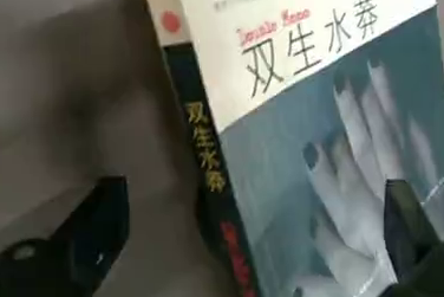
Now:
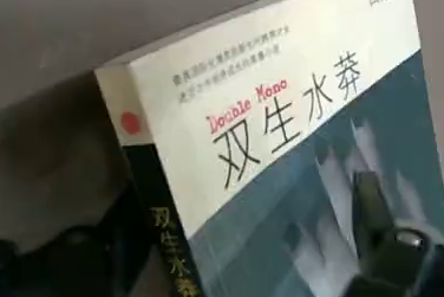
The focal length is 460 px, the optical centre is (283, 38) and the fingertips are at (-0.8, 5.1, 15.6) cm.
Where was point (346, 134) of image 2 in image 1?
[362, 71]
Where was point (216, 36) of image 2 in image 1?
out of view
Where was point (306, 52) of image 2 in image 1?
out of view
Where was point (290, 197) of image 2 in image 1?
[309, 119]
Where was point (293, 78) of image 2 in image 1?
[315, 10]
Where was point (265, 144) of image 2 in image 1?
[288, 65]
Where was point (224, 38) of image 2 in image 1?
out of view
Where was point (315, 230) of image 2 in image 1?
[331, 153]
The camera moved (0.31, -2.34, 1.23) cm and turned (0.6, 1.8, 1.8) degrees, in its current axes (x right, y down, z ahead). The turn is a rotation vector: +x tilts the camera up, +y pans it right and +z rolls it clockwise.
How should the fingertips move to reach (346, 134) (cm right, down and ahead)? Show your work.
In image 1: (362, 71)
Lens distortion: small
Corrected for the turn = (362, 71) rotated by (-0.6, -1.8, -1.8) degrees = (348, 73)
Disparity in y = 73 − 134 = -61 px
Pixels from centre = 73 − 38 = 35 px
Depth = (focal length × move down − pixels from centre × move ahead) ÷ disparity = (460 × (-2.34) − 35 × 1.23) ÷ (-61) = (-1076.4 − 43.05) ÷ (-61) = -1119.45 ÷ (-61) = 18.4 cm
Right of the camera = (x − centre x) × depth ÷ focal length = (346 − 283) × 18.4 ÷ 460 = 2.5 cm
Down from the camera = (y − centre y) × depth ÷ focal length = (134 − 38) × 18.4 ÷ 460 = 3.8 cm
Offset = (right, down, depth) − fingertips = (2.5, 3.8, 18.4) − (-0.8, 5.1, 15.6) = (3.3, -1.3, 2.8) cm
Between the fingers? no
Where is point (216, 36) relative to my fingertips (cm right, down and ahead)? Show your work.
In image 1: out of view, so can't triangulate
Depth by eye ≈ 13.7 cm
Right of the camera = (x − centre x) × depth ÷ focal length = (216 − 283) × 13.7 ÷ 460 = -2.0 cm
Down from the camera = (y − centre y) × depth ÷ focal length = (36 − 38) × 13.7 ÷ 460 = -0.1 cm
Offset = (right, down, depth) − fingertips = (-2.0, -0.1, 13.7) − (-0.8, 5.1, 15.6) = (-1.2, -5.2, -1.9) cm
Between the fingers? no
